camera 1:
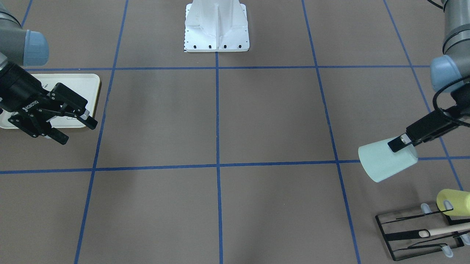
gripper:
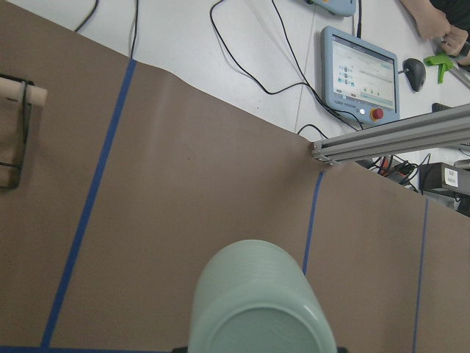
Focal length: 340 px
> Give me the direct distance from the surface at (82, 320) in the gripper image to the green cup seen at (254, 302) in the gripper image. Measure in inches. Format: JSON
{"estimate_in": 15}
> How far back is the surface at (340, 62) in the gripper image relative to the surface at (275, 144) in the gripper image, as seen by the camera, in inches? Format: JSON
{"estimate_in": 10}
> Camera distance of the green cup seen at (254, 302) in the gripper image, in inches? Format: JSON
{"estimate_in": 5}
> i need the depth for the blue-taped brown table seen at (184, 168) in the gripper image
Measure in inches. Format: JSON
{"estimate_in": 20}
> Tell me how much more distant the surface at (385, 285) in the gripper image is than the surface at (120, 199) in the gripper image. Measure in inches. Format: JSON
{"estimate_in": 12}
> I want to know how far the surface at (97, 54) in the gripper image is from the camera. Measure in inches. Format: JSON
{"estimate_in": 18}
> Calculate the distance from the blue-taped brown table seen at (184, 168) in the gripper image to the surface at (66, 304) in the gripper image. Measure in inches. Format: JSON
{"estimate_in": 9}
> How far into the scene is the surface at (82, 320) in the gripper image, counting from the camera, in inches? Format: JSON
{"estimate_in": 17}
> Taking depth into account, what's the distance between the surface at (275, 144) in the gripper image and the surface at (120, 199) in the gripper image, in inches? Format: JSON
{"estimate_in": 11}
